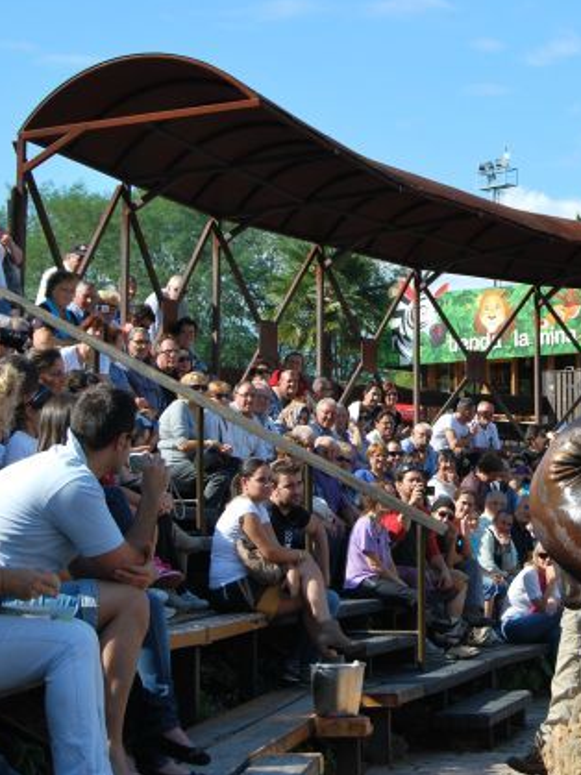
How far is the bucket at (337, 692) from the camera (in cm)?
828.9
